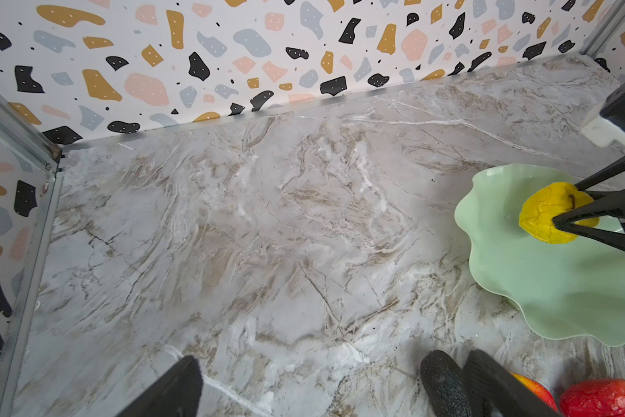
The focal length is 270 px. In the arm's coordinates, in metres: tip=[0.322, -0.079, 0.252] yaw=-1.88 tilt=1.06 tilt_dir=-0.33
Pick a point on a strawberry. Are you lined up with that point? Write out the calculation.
Strawberry: at (611, 409)
Going straight down, the gripper lands at: (325, 395)
Error right in the image ≈ 0.279 m
Error up in the image ≈ -0.016 m
Image right, in the arm's axes = (cos(yaw), sin(yaw)) = (cos(-1.88), sin(-1.88)) = (-0.304, -0.953)
Image up, in the arm's axes = (-sin(yaw), cos(yaw)) = (0.953, -0.304)
Move = error right × image right + error up × image up = 0.279 × (-0.304, -0.953) + (-0.016) × (0.953, -0.304) = (-0.100, -0.261) m
New position = tip + move = (0.322, -0.079) + (-0.100, -0.261) = (0.222, -0.340) m
Distance to move = √((-0.100)² + (-0.261)²) = 0.280 m
Lined up (within 0.02 m)? 0.280 ≥ 0.02, so no
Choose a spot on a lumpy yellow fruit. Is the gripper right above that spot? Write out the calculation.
Lumpy yellow fruit: at (558, 197)
Going straight down, the gripper lands at: (325, 395)
Error right in the image ≈ 0.271 m
Error up in the image ≈ 0.176 m
Image right, in the arm's axes = (cos(yaw), sin(yaw)) = (cos(-1.88), sin(-1.88)) = (-0.304, -0.953)
Image up, in the arm's axes = (-sin(yaw), cos(yaw)) = (0.953, -0.304)
Move = error right × image right + error up × image up = 0.271 × (-0.304, -0.953) + 0.176 × (0.953, -0.304) = (0.085, -0.312) m
New position = tip + move = (0.322, -0.079) + (0.085, -0.312) = (0.407, -0.391) m
Distance to move = √(0.085² + (-0.312)²) = 0.323 m
Lined up (within 0.02 m)? 0.323 ≥ 0.02, so no
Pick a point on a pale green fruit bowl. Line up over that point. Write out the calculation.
Pale green fruit bowl: at (582, 288)
Going straight down, the gripper lands at: (325, 395)
Error right in the image ≈ 0.328 m
Error up in the image ≈ 0.103 m
Image right, in the arm's axes = (cos(yaw), sin(yaw)) = (cos(-1.88), sin(-1.88)) = (-0.304, -0.953)
Image up, in the arm's axes = (-sin(yaw), cos(yaw)) = (0.953, -0.304)
Move = error right × image right + error up × image up = 0.328 × (-0.304, -0.953) + 0.103 × (0.953, -0.304) = (-0.002, -0.344) m
New position = tip + move = (0.322, -0.079) + (-0.002, -0.344) = (0.320, -0.423) m
Distance to move = √((-0.002)² + (-0.344)²) = 0.344 m
Lined up before the move (within 0.02 m)? 0.344 ≥ 0.02, so no
